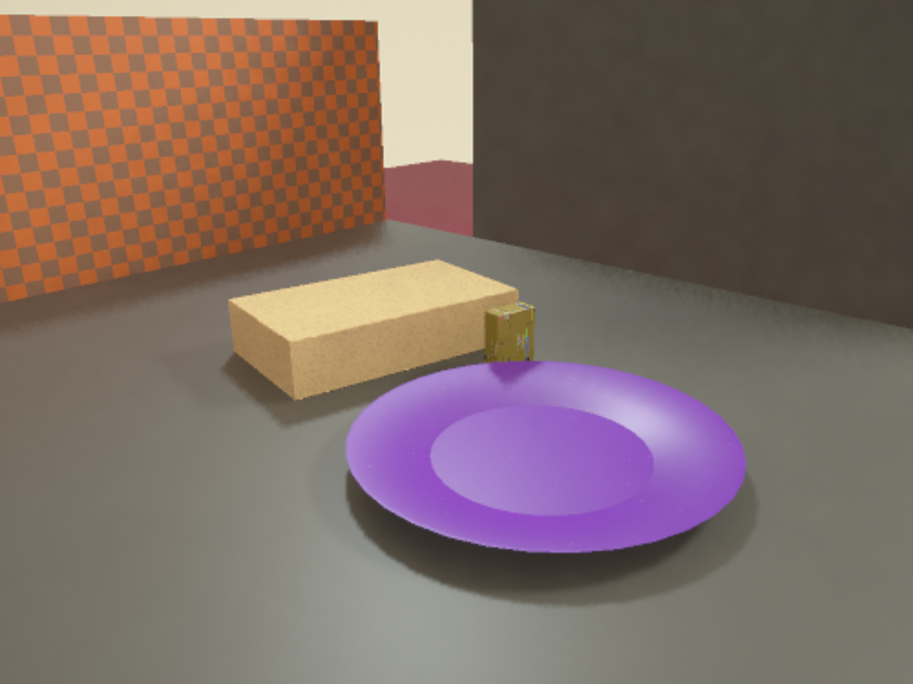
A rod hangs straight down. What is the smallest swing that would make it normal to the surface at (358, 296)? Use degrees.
0
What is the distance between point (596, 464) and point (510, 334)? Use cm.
15.5
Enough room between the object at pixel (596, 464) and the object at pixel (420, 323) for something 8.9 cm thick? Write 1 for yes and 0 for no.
0
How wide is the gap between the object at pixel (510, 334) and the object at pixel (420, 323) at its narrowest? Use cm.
4.0
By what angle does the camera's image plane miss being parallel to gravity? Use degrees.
21
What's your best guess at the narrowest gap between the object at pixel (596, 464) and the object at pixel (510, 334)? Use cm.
0.6
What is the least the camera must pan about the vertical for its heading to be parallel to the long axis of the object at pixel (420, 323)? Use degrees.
55
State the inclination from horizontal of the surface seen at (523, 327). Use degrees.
90
